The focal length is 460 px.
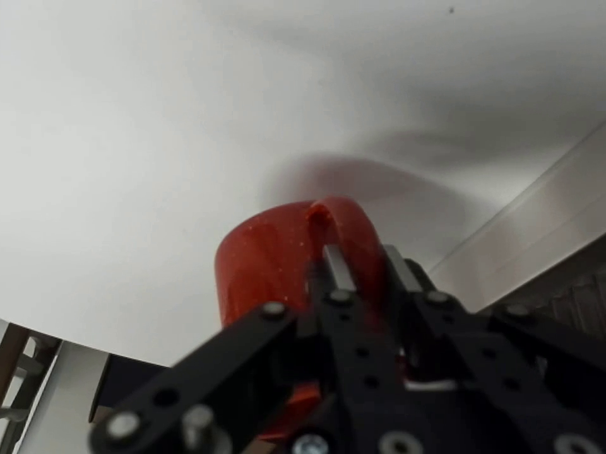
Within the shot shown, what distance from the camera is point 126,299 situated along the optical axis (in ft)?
1.318

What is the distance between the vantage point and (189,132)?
0.759 feet

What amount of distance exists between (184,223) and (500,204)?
0.613ft

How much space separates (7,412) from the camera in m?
0.835

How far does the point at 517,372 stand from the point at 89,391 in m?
1.338

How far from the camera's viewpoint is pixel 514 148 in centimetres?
21.9

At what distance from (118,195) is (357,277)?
18.4 cm

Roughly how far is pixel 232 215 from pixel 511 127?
15.8 centimetres

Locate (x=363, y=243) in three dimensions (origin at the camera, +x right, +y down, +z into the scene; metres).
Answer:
(0.021, 0.006, 0.165)

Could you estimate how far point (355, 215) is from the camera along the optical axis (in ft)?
0.583

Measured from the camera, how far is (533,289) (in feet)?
0.673

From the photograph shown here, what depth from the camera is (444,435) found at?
86mm

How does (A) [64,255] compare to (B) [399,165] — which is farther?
(A) [64,255]

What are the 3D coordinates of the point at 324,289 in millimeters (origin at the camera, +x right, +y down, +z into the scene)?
(7, 20, 151)

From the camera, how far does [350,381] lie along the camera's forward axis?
0.297ft

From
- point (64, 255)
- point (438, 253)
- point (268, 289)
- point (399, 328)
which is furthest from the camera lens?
point (64, 255)

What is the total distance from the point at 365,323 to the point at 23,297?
1.377ft

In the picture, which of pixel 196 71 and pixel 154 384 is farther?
pixel 196 71

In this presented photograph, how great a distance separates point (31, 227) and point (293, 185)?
203 millimetres

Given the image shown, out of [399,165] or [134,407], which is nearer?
[134,407]

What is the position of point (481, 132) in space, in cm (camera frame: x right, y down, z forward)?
(8.0, -4.3, 21.4)

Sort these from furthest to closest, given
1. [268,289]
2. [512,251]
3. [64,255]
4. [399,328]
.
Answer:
[64,255]
[512,251]
[268,289]
[399,328]

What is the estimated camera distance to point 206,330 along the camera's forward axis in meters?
0.442
